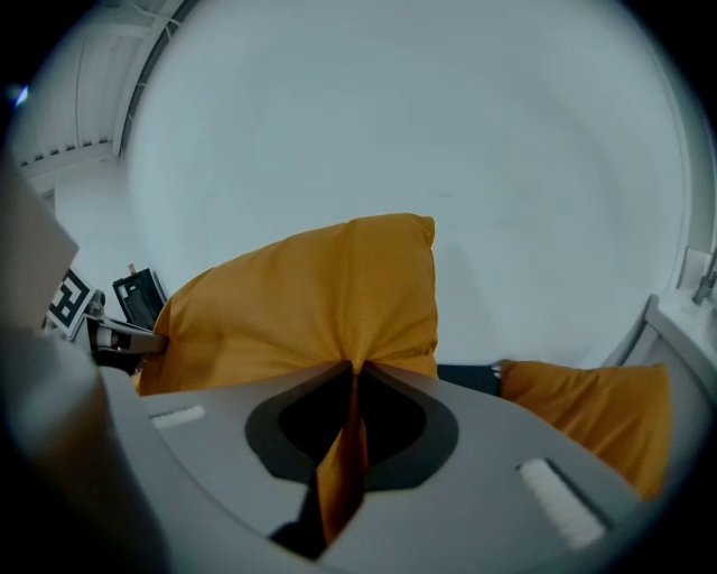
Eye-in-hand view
Query: Does pixel (429, 144) lie farther from the camera than pixel (236, 190)? Return a boolean.
Result: False
Query: Work out how far pixel (483, 248) is from the camera's viewpoint. Give it in inches. Just the number.
Result: 8.8
Query: how far away is pixel (271, 157) from the camera in this shot
Give it in inches. Just the number.
Result: 10.5
Query: 20 inches: is pixel (261, 224) farther than that from the camera? Return a boolean.
Result: False
Query: Give me the direct distance from pixel (458, 348) to pixel (429, 144). Give it in inches. Just the number.
Result: 14.5
Query: distance camera pixel (461, 309)
Give it in inches. Just the number.
Result: 10.9
Query: From where this photo was taken, how far away is pixel (458, 348) (inches)? Just the number.
Result: 12.1
